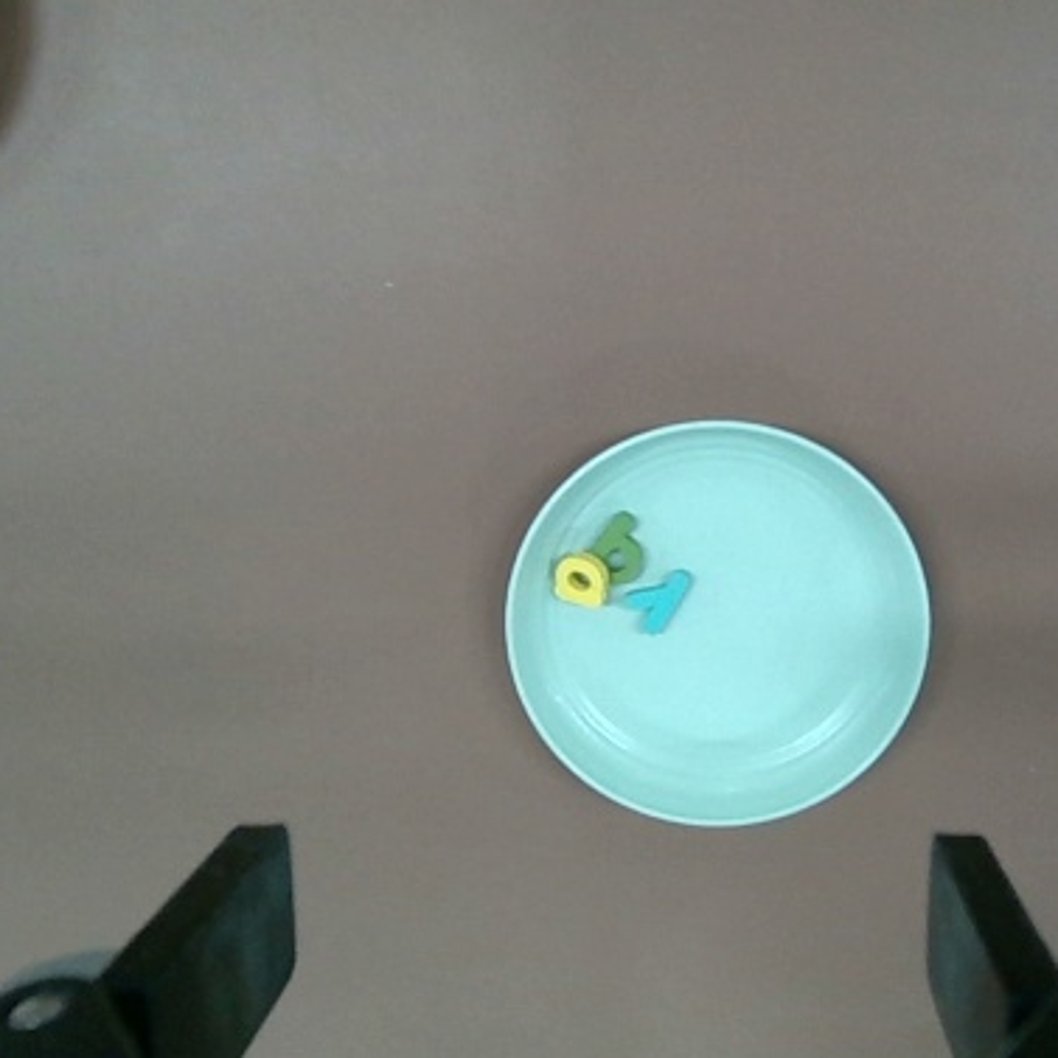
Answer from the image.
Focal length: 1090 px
- Which side should I shove the blue plate at (731,717) from, right or left, so it slides out of the frame across the closer side edge?
- left
- Which vertical rule-of-thirds line is the blue plate at (731,717) nearer to: left or right?
- right
